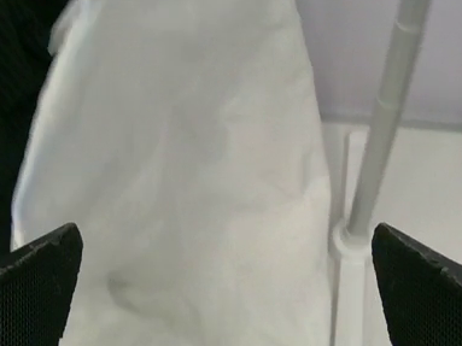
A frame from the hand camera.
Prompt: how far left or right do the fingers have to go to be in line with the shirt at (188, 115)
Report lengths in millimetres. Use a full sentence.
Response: Laterally, the shirt at (188, 115) lies away from the gripper tips by 35 millimetres left.

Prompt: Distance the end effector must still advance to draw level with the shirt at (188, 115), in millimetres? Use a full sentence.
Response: In the gripper's forward direction, the gap from the tips to the shirt at (188, 115) measures 205 millimetres.

